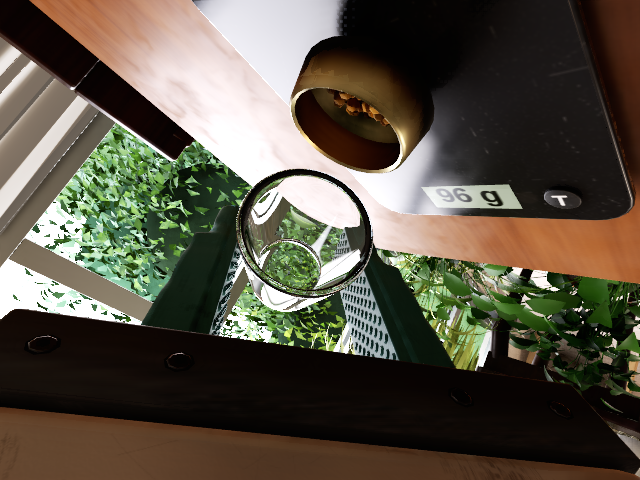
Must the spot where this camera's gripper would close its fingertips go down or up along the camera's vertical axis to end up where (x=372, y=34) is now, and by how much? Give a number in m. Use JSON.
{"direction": "up", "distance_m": 0.093}

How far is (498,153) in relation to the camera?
0.679ft

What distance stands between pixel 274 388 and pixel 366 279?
0.257ft

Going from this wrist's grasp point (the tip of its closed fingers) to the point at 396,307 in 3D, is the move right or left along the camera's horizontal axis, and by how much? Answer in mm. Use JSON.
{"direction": "right", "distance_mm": 36}

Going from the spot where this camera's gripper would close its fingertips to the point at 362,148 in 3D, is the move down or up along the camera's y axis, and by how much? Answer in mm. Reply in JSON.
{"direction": "up", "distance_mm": 50}

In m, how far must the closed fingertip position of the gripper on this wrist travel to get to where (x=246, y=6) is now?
0.12

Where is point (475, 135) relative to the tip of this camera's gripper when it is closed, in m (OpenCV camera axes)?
(0.093, -0.054, 0.018)

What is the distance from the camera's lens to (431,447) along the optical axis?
6.2 cm

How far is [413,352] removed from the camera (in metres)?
0.10

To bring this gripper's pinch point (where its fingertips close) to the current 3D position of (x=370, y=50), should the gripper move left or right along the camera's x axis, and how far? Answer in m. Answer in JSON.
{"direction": "right", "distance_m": 0.033}

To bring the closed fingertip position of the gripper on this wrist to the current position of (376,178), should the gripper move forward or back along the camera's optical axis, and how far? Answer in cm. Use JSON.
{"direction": "forward", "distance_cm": 10.5}

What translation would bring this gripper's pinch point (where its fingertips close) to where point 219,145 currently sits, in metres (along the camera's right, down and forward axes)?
(-0.095, -0.102, 0.239)

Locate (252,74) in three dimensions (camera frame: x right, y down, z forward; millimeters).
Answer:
(-48, -118, 281)

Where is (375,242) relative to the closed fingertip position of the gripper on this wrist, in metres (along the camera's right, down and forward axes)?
(0.077, 0.002, 0.273)

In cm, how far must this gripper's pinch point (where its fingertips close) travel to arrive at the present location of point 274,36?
11.2

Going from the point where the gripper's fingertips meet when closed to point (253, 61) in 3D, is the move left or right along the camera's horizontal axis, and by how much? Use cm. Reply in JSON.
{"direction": "left", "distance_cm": 2.7}

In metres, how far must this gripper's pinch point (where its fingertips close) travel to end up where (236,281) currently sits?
1.15

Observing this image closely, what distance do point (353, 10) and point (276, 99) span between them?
5.18 inches

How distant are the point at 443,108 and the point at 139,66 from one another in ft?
0.94

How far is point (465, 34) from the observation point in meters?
0.16
